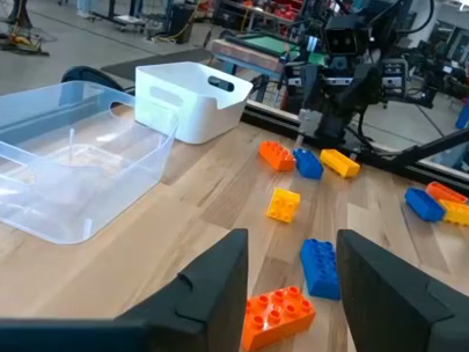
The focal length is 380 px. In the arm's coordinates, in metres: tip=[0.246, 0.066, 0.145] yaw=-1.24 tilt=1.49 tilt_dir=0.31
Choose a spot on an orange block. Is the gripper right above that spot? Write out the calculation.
Orange block: at (280, 313)
Where the gripper would land: below the image
Offset right in the image ≈ 0.040 m
Offset up in the image ≈ 0.126 m
Image right, in the arm's axes = (cos(yaw), sin(yaw)) = (cos(-1.24), sin(-1.24)) = (0.325, -0.946)
Image up, in the arm's axes = (-sin(yaw), cos(yaw)) = (0.946, 0.325)
Move = offset right × image right + offset up × image up = 0.040 × (0.325, -0.946) + 0.126 × (0.946, 0.325) = (0.132, 0.003) m
Target = tip + move = (0.246, 0.066) + (0.132, 0.003) = (0.378, 0.069) m
Length of the move = √(0.132² + 0.003²) = 0.132 m
Lined up (within 0.02 m)? 0.132 ≥ 0.02, so no
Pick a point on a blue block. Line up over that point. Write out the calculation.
Blue block: at (316, 250)
Where the gripper would land: below the image
Offset right in the image ≈ 0.081 m
Offset up in the image ≈ 0.221 m
Image right, in the arm's axes = (cos(yaw), sin(yaw)) = (cos(-1.24), sin(-1.24)) = (0.325, -0.946)
Image up, in the arm's axes = (-sin(yaw), cos(yaw)) = (0.946, 0.325)
Move = offset right × image right + offset up × image up = 0.081 × (0.325, -0.946) + 0.221 × (0.946, 0.325) = (0.235, -0.005) m
Target = tip + move = (0.246, 0.066) + (0.235, -0.005) = (0.481, 0.061) m
Length of the move = √(0.235² + (-0.005)²) = 0.235 m
Already lined up (within 0.02 m)? 0.235 ≥ 0.02, so no
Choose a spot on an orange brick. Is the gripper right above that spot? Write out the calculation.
Orange brick: at (286, 200)
Where the gripper would land: below the image
Offset right in the image ≈ 0.052 m
Offset up in the image ≈ 0.303 m
Image right, in the arm's axes = (cos(yaw), sin(yaw)) = (cos(-1.24), sin(-1.24)) = (0.325, -0.946)
Image up, in the arm's axes = (-sin(yaw), cos(yaw)) = (0.946, 0.325)
Move = offset right × image right + offset up × image up = 0.052 × (0.325, -0.946) + 0.303 × (0.946, 0.325) = (0.304, 0.049) m
Target = tip + move = (0.246, 0.066) + (0.304, 0.049) = (0.550, 0.115) m
Length of the move = √(0.304² + 0.049²) = 0.308 m
Lined up (within 0.02 m)? 0.308 ≥ 0.02, so no
